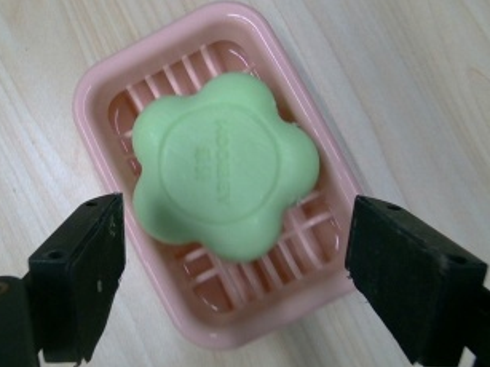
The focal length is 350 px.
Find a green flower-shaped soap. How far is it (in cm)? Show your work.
Pixel: (227, 176)
Edges: (150, 102), (280, 232)
Span in the image = sqrt((280 - 150)**2 + (232 - 102)**2) = 184 px
Real span ~ 6.1 cm
Depth = focal length * real span / span in the image = 350 * 6.1 / 184 = 11.6 cm
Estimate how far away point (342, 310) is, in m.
0.156
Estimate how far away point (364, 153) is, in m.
0.158
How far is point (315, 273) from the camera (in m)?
0.136
